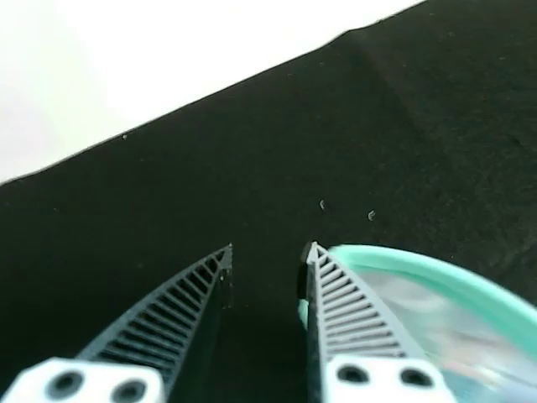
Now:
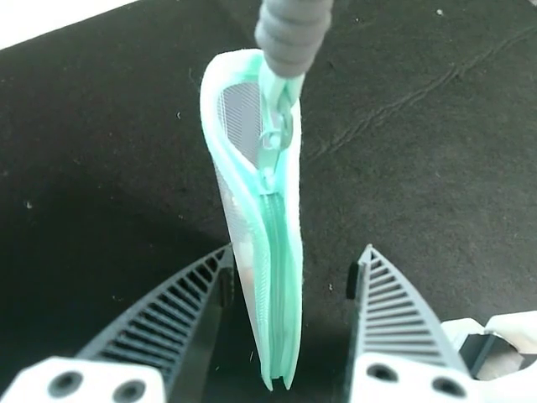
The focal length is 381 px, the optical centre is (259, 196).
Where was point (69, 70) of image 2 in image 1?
[205, 149]
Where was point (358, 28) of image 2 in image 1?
out of view
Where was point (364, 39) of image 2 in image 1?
out of view
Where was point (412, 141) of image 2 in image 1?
out of view
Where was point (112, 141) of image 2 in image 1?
[248, 235]
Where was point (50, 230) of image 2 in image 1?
hidden
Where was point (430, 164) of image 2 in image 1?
out of view
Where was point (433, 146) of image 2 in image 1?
out of view
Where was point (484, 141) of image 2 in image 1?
out of view
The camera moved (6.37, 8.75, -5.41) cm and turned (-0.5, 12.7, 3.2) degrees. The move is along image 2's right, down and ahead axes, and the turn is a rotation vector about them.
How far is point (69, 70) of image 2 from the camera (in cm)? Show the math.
Match in image 1: (205, 149)
Lens distortion: small
Without the rotation = (205, 149) rotated by (0.5, -12.7, -3.2) degrees = (112, 148)
Parallax in y = 148 - 70 = 78 px
Pixels from centre = 148 - 196 = -48 px
Depth = (focal length * move down - pixels from centre * move ahead) / parallax = (381 * 8.75 - (-48) * (-5.41)) / 78 = (3333.75 - 259.68) / 78 = 3074.07 / 78 = 39.4 cm
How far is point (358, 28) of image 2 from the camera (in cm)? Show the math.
Match in image 1: out of view, so can't triangulate
Depth by eye ≈ 46.5 cm
